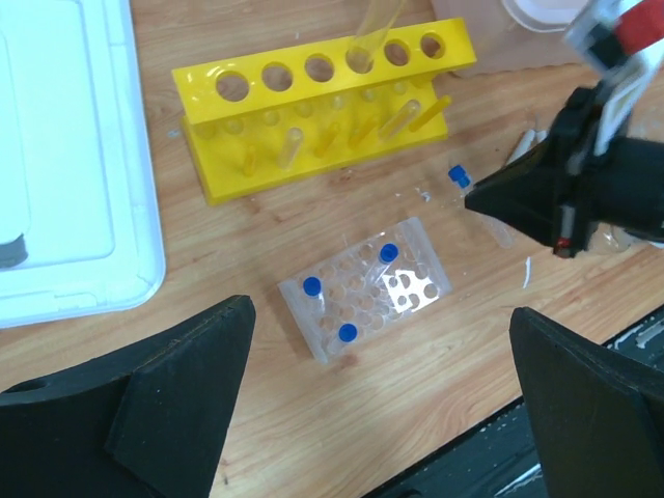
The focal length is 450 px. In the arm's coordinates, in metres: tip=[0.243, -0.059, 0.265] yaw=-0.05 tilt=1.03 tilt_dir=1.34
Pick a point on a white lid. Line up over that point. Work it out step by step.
White lid: pixel (48, 239)
Spot straight below the gripper: (298, 308)
Error right in the image ≈ -0.191 m
Error up in the image ≈ 0.048 m
Image right, in the arm's axes = (cos(yaw), sin(yaw)) = (cos(-0.05), sin(-0.05)) = (0.999, -0.050)
Image up, in the arm's axes = (-sin(yaw), cos(yaw)) = (0.050, 0.999)
Move = error right × image right + error up × image up = -0.191 × (0.999, -0.050) + 0.048 × (0.050, 0.999) = (-0.188, 0.058) m
Goal = tip + move = (0.243, -0.059) + (-0.188, 0.058) = (0.055, -0.001) m
Distance to move = √((-0.188)² + 0.058²) = 0.197 m
Lined up to begin with (within 0.02 m)? 0.197 ≥ 0.02, so no
